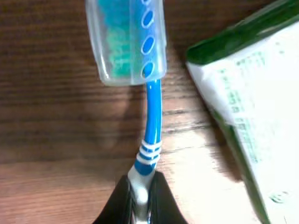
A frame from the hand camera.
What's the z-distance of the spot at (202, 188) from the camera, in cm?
11.3 cm

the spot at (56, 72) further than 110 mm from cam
No

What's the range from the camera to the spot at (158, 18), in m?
0.071 m

